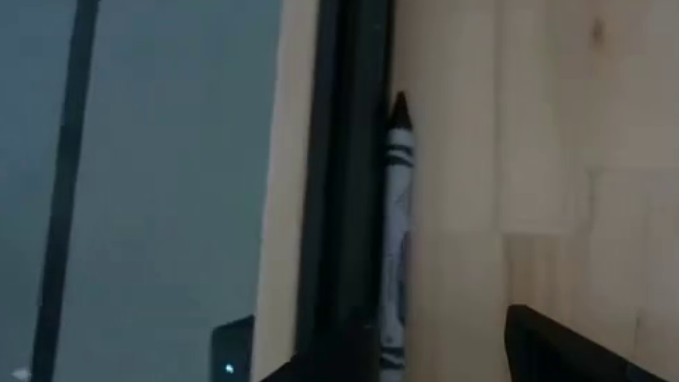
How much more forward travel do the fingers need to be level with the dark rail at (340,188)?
Around 2.2 cm.

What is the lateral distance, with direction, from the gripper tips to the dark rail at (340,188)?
Left 2.8 cm.

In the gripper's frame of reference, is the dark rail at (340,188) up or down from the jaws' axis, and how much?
Up 2.9 cm.

